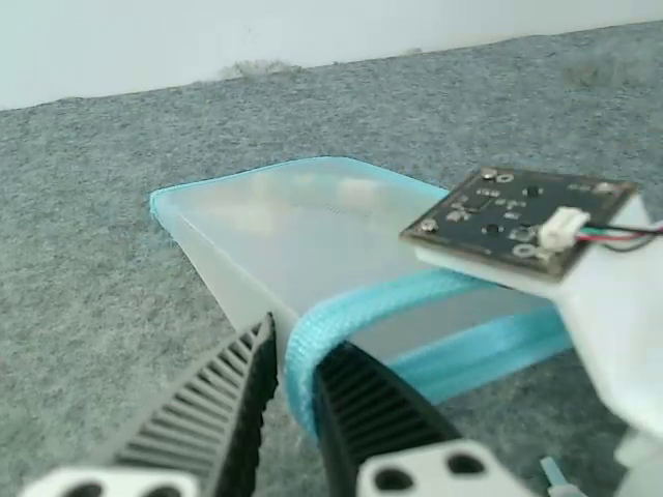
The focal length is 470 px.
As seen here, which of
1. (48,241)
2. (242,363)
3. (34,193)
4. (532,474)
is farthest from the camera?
(34,193)

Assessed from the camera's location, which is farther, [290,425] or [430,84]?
[430,84]

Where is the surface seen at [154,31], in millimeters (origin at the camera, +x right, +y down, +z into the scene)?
(-141, -175, 377)

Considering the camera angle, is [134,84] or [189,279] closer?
[189,279]

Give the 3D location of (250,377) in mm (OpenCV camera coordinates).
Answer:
(-18, 28, 103)

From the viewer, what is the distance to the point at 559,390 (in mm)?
208

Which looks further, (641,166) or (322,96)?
(322,96)

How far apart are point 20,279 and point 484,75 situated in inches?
14.99

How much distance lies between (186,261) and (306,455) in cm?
12.9

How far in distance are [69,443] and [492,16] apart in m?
0.46

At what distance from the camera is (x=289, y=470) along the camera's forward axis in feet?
0.61

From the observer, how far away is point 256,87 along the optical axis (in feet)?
1.32

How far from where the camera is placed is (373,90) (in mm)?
397

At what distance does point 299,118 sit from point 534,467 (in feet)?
0.93

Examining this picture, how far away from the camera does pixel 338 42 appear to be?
419mm

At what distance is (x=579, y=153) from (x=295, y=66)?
247 mm

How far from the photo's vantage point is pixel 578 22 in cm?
45.8

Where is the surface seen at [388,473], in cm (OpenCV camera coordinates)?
(0.9, 3.5, 7.4)

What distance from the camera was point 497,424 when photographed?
0.651 feet

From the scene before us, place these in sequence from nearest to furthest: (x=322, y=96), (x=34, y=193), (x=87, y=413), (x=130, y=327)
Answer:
(x=87, y=413) → (x=130, y=327) → (x=34, y=193) → (x=322, y=96)

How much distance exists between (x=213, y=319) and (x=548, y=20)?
0.43 meters

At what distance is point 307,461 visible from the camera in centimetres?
18.9

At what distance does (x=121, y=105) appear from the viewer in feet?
1.27
